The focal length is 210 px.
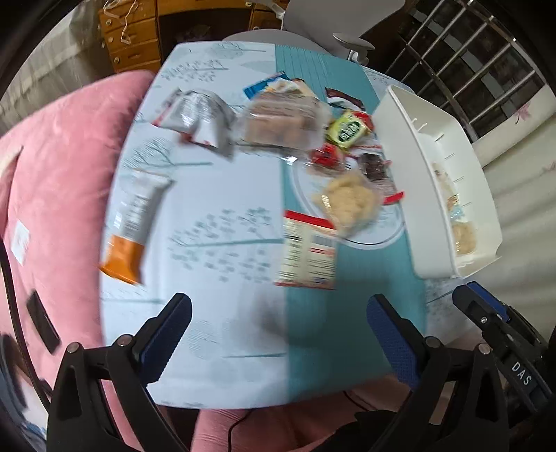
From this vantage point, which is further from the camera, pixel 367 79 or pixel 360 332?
pixel 367 79

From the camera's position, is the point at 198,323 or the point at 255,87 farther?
the point at 255,87

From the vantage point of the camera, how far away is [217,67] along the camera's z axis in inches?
11.63

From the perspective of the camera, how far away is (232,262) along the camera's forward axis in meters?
0.23

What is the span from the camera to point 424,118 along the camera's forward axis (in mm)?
318

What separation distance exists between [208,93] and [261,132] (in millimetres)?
86

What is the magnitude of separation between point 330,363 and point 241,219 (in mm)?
200

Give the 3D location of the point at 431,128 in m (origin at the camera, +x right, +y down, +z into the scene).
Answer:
(0.348, -0.241, 0.343)

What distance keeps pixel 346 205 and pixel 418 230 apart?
0.12 metres

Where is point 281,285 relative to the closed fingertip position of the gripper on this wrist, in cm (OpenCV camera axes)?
(0.5, 1.9, 9.8)

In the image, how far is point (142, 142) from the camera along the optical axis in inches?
9.30

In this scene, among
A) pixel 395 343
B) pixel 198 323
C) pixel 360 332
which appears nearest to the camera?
pixel 395 343

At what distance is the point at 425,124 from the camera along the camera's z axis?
1.098 ft

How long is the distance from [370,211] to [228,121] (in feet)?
0.67

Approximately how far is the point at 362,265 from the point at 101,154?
573 mm

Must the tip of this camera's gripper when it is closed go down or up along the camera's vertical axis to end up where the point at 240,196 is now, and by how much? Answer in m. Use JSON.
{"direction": "up", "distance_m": 0.080}

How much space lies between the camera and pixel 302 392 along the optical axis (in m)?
0.20

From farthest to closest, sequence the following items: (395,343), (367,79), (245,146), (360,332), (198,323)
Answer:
1. (367,79)
2. (245,146)
3. (360,332)
4. (198,323)
5. (395,343)

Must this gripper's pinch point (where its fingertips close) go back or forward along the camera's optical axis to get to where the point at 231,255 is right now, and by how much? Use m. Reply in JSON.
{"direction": "forward", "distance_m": 0.098}

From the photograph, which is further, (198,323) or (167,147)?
(167,147)

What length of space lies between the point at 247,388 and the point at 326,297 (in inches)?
5.50

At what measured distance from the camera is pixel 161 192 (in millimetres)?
227

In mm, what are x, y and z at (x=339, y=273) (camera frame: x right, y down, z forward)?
(74, 45, 246)

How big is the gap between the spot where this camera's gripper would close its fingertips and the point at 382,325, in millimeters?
68

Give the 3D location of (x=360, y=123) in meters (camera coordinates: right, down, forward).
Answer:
(0.123, -0.166, 0.269)

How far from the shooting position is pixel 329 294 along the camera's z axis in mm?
237

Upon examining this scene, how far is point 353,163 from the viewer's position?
287 millimetres
